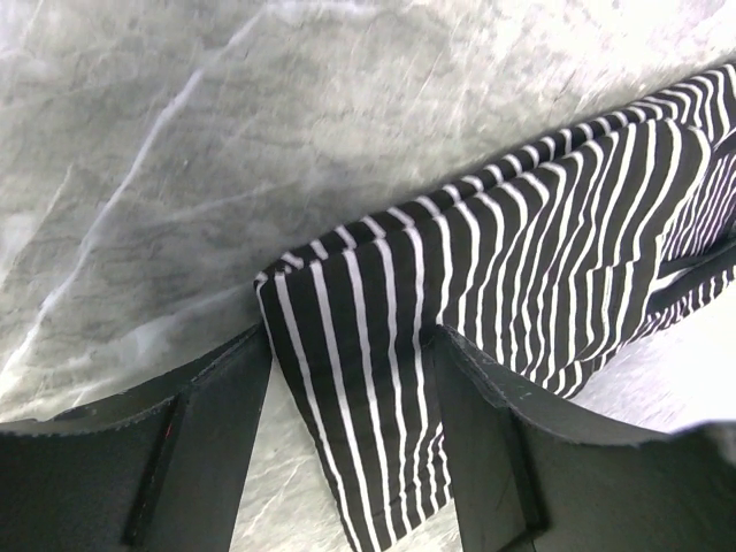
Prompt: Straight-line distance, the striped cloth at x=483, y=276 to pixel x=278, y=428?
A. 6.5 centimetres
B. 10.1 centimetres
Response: B. 10.1 centimetres

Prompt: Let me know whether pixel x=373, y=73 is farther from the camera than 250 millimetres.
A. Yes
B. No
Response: B. No

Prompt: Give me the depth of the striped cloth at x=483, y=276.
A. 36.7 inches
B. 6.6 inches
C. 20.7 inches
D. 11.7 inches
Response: B. 6.6 inches

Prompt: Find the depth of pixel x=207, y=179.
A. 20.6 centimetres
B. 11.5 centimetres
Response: B. 11.5 centimetres

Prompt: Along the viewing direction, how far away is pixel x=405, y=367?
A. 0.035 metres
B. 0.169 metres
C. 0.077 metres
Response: B. 0.169 metres

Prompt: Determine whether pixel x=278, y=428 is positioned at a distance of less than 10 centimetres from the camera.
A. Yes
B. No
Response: B. No

